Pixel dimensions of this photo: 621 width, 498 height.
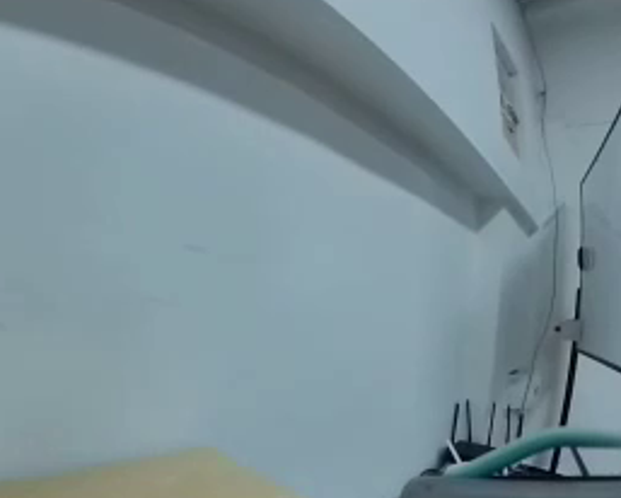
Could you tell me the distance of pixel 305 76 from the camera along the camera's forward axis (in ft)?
2.429

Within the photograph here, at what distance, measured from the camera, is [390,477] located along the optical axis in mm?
949

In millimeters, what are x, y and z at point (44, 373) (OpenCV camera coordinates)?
(-317, 140, 349)

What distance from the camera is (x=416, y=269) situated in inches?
41.90

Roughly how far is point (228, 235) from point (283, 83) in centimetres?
33.2

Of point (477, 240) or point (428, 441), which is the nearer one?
point (428, 441)

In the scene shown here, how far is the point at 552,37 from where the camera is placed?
6.622ft

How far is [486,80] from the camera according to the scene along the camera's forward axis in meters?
1.211

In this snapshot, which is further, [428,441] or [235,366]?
[428,441]

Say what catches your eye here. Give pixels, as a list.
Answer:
- straw (544,441)

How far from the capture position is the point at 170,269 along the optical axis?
1.616ft

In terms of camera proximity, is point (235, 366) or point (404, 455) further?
point (404, 455)

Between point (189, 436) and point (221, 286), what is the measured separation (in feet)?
0.792

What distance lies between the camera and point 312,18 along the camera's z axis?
1.969ft

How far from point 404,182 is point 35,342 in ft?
3.101

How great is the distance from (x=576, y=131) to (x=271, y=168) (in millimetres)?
2051

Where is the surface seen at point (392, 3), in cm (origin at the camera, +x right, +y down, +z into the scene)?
(18.5, -53.4, 74.5)

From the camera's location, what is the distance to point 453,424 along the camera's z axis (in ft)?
4.354
